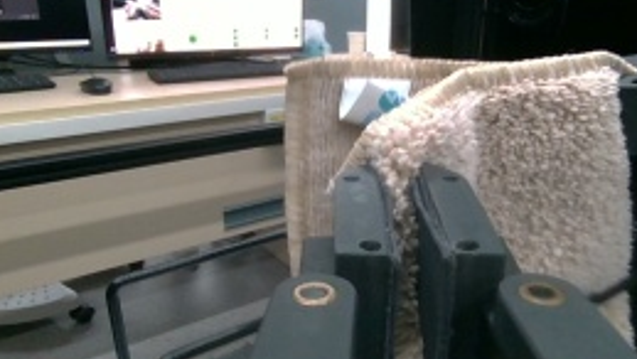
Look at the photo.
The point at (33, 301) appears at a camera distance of 1601 millimetres.
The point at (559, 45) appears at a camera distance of 1307 millimetres.
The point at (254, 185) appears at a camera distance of 1506 millimetres.
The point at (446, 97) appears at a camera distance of 111 millimetres.
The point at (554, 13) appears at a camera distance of 1292 millimetres.
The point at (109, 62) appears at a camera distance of 1612 millimetres.
